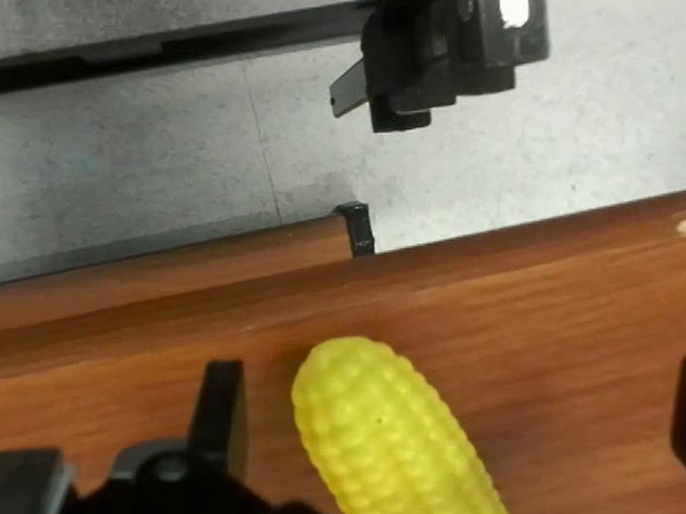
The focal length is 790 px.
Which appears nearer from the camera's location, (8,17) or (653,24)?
(8,17)

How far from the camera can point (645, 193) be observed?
1.142 meters

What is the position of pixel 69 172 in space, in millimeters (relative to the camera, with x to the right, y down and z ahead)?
(-351, -108, 1017)

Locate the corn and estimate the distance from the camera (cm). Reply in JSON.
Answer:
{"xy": [398, 446], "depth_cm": 17.6}

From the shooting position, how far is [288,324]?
7.94 inches

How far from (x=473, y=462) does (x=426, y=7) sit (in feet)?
0.465

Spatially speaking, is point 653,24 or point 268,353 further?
point 653,24

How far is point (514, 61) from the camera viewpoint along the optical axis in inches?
8.33

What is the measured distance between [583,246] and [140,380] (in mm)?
121

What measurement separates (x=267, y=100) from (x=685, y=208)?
865mm

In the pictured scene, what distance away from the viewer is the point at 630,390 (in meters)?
0.218

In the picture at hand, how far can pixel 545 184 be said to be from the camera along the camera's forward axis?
1119 mm

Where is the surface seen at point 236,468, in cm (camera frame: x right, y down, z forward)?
(-1.8, 3.6, 13.3)

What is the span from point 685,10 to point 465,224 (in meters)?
0.419

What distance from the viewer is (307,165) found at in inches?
41.92

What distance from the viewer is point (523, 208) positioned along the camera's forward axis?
3.670 ft

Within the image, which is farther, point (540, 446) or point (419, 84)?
point (419, 84)

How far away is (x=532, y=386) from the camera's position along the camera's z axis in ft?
0.697
